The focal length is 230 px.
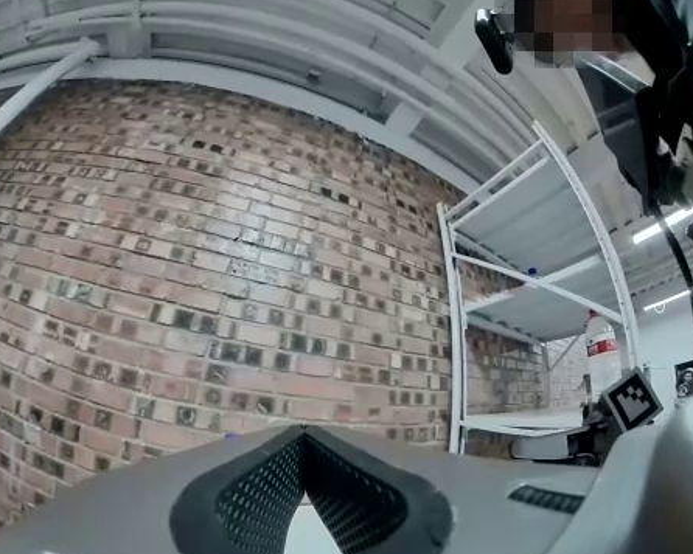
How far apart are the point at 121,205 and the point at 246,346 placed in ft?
2.039

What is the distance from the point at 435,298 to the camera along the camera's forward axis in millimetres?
989

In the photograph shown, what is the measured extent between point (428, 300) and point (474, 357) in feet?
1.185

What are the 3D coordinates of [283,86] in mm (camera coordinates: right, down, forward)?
(-321, -1130, 1159)

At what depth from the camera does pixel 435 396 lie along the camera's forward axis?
2.643 ft

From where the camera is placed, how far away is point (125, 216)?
0.537m

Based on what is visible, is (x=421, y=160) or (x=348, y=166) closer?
(x=348, y=166)

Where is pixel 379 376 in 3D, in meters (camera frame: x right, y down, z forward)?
(0.115, 0.320, 0.728)

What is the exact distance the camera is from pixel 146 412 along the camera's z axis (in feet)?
1.280

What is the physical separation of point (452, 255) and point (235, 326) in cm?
92.8

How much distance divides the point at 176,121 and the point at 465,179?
1.803 metres

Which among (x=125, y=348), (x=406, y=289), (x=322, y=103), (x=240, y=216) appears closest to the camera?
(x=125, y=348)

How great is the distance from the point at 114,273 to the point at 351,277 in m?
0.750

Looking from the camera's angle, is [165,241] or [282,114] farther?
[282,114]

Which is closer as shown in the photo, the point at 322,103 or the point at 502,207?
the point at 502,207

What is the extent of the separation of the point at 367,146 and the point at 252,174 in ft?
2.286

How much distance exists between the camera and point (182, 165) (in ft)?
2.285

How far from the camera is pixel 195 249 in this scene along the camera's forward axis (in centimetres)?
61.0

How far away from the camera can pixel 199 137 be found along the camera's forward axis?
2.547 feet

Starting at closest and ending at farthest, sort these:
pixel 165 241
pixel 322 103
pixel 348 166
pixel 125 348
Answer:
pixel 125 348 → pixel 165 241 → pixel 348 166 → pixel 322 103

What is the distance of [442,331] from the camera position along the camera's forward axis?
937 mm

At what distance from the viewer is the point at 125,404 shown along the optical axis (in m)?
0.369

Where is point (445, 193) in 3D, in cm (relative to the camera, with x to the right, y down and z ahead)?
(60.5, -51.3, 139.6)
